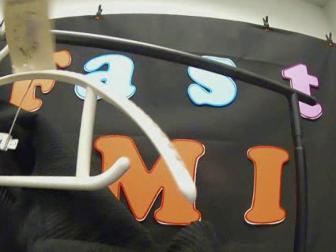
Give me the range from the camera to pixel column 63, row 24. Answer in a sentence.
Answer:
Pixel column 63, row 24 appears at a camera distance of 116.4 centimeters.
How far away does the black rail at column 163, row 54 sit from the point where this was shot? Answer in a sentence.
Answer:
By my estimate, the black rail at column 163, row 54 is 30.9 centimeters from the camera.
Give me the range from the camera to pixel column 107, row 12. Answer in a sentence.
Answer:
By my estimate, pixel column 107, row 12 is 125.4 centimeters from the camera.
